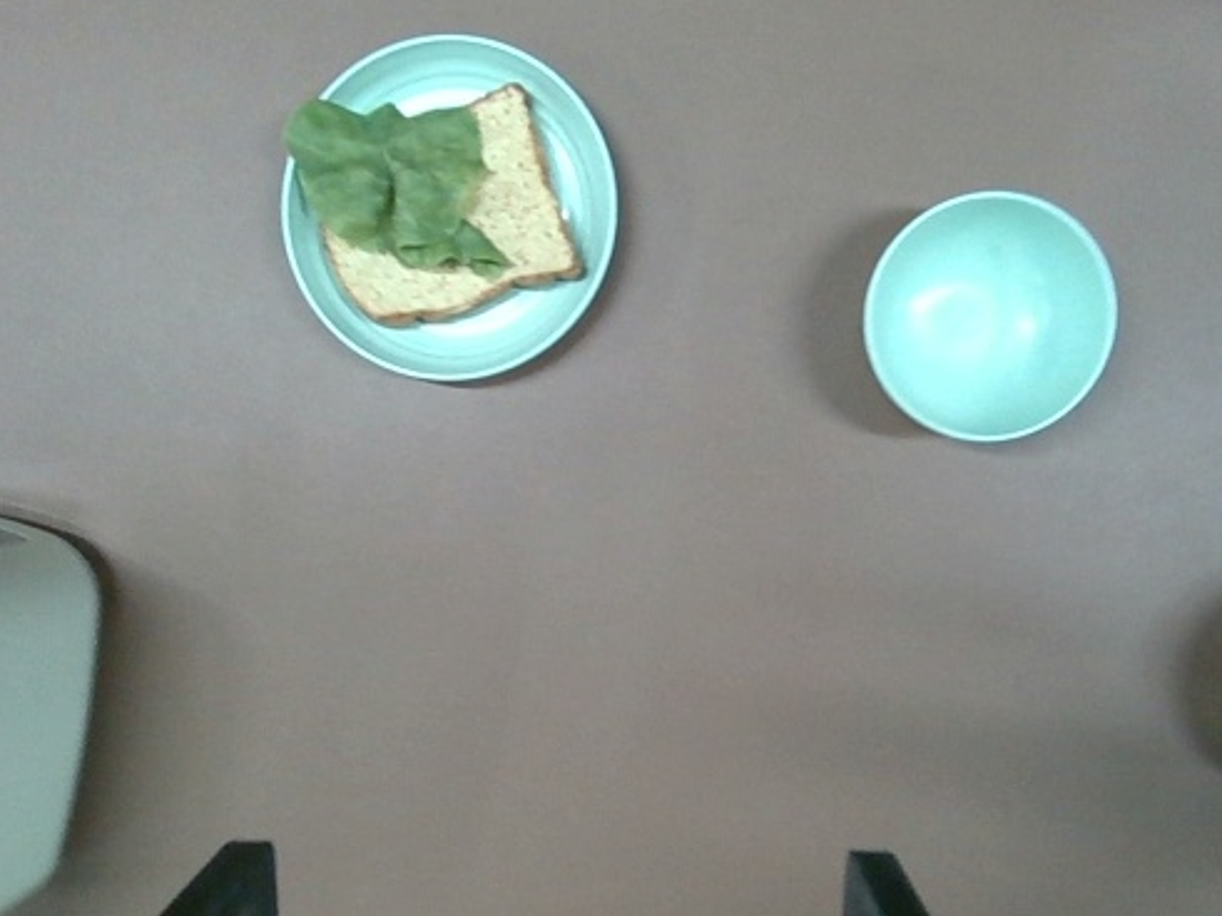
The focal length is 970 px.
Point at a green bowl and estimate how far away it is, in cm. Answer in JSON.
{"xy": [994, 297], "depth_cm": 57.0}
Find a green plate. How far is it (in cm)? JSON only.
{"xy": [446, 68], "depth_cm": 56.8}
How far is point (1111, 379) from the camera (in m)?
0.577
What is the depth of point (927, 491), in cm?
59.0
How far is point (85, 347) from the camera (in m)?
0.610
